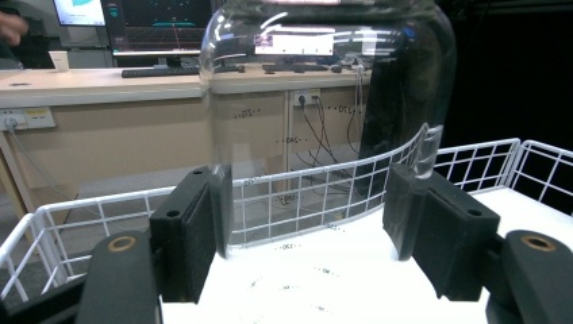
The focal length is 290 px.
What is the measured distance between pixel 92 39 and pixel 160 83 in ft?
10.090

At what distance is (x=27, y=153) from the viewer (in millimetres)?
1149

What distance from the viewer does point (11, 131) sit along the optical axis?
1.092 m

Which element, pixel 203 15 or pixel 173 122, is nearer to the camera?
pixel 173 122

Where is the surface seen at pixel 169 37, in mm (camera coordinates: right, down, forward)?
(-590, -632, 1472)

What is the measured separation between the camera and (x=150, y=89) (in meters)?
1.215

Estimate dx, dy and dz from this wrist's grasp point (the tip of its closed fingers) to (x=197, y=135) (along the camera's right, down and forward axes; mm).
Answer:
(-429, -133, 1275)

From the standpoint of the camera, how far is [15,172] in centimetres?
115.4

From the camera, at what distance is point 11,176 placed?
3.817ft

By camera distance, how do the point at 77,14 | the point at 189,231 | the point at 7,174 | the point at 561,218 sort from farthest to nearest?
1. the point at 77,14
2. the point at 7,174
3. the point at 561,218
4. the point at 189,231

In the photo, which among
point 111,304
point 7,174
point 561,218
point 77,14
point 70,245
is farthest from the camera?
point 77,14

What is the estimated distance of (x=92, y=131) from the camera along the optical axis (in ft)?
3.940

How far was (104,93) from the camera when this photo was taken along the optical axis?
1144 millimetres

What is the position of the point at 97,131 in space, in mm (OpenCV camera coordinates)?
(-783, -127, 1210)

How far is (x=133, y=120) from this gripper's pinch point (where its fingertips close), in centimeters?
132.5

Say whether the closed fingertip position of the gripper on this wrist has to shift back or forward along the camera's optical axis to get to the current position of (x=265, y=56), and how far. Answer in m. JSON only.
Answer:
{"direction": "back", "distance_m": 0.054}

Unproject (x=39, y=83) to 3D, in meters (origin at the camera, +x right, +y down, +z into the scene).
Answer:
(-0.991, -0.318, 1.169)

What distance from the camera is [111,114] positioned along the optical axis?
119.9 centimetres

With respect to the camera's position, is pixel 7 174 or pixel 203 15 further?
pixel 203 15

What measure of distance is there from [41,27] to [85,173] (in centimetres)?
319.1

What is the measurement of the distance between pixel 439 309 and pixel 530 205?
185 mm

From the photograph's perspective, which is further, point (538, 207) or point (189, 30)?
point (189, 30)

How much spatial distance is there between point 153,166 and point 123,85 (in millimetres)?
380

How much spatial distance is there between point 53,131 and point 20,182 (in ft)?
0.848

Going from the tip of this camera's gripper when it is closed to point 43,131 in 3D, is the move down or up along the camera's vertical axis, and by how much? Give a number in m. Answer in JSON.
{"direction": "up", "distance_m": 0.127}

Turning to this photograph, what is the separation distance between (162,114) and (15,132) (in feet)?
1.722

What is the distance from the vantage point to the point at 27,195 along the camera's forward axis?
3.950 ft
